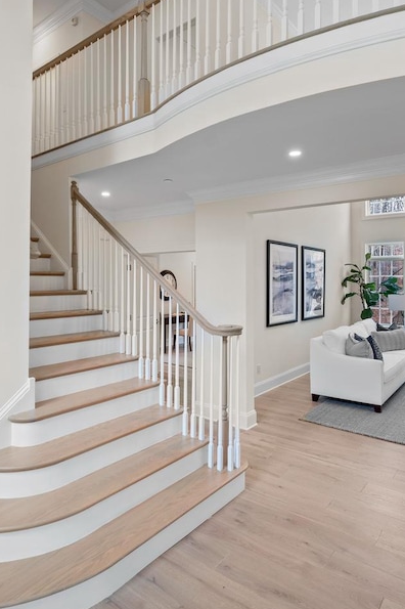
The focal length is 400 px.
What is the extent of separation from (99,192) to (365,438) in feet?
13.4

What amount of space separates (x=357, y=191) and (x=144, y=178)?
212 centimetres

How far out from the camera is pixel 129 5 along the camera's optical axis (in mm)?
5307

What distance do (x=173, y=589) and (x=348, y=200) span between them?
3465 mm

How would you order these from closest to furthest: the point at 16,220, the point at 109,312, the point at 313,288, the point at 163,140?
the point at 16,220 < the point at 163,140 < the point at 109,312 < the point at 313,288

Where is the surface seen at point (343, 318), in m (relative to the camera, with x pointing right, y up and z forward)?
(2.90, -0.27, 8.60)

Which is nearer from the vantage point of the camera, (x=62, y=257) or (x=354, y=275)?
(x=62, y=257)

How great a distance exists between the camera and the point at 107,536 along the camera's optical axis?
2.14m

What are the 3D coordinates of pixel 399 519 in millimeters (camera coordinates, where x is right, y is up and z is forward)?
(1282, -1404, 2790)

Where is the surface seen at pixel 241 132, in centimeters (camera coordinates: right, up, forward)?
(27, 123, 282)

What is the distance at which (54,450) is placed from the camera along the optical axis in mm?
2335

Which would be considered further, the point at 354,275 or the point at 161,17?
the point at 354,275

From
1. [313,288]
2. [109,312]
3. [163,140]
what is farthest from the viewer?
[313,288]

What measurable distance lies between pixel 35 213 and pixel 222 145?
2564mm

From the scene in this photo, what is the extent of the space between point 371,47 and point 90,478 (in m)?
2.86

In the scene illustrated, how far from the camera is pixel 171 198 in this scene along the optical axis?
5225mm

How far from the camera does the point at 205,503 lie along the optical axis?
8.75 feet

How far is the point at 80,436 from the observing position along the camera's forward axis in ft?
8.39

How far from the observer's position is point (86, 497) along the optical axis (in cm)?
217

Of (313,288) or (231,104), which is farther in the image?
(313,288)

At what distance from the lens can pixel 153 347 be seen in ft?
11.1

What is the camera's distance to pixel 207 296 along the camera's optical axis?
477cm

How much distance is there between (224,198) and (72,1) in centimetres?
358
